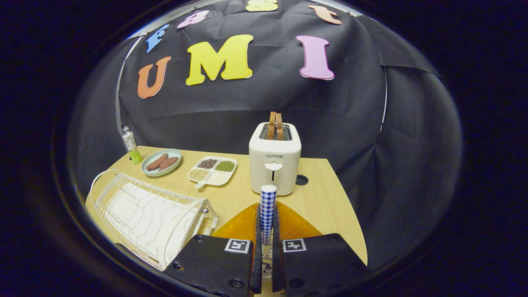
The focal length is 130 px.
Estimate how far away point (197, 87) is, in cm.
49.8
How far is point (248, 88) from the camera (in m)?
0.508
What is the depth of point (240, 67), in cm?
45.4
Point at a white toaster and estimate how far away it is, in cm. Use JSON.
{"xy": [274, 154], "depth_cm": 27.3}
